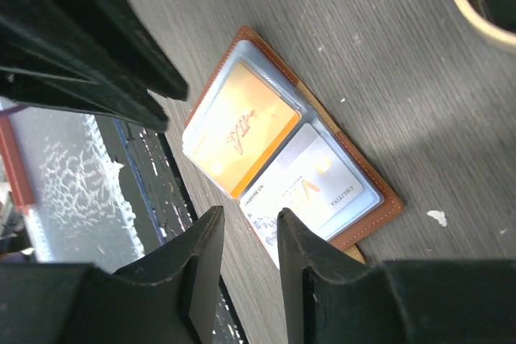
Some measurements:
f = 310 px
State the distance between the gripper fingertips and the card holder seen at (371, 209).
72 mm
